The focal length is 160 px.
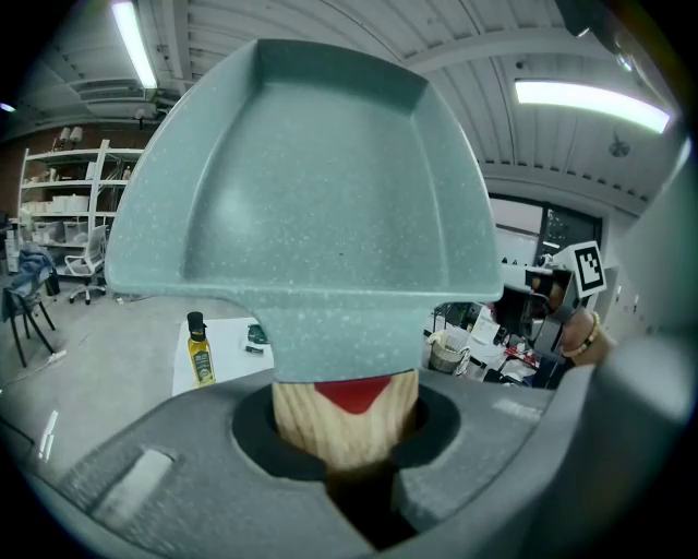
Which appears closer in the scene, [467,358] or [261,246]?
[261,246]

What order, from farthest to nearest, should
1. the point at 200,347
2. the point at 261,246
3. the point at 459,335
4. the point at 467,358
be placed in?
the point at 459,335 > the point at 467,358 > the point at 200,347 > the point at 261,246

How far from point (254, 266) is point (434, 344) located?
2.056 metres

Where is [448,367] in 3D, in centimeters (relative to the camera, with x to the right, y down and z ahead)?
(113.5, 100.2, 151.0)

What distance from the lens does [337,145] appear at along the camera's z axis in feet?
0.394

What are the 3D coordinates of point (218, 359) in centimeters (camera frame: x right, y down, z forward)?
(-40.1, 26.3, 41.2)

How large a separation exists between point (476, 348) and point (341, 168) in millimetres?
2536

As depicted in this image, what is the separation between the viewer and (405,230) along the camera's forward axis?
0.399 feet

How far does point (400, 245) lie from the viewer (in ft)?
0.394

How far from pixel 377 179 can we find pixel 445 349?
1952 mm

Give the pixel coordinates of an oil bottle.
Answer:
[196,349]

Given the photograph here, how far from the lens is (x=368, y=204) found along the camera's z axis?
0.119 metres

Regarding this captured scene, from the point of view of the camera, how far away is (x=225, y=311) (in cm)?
183.0

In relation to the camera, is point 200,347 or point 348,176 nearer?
point 348,176

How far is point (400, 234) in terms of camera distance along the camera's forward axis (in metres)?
0.121

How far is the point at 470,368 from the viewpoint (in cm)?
158.2

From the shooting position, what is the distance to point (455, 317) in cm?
230.6

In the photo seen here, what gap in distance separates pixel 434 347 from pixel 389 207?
201.5cm
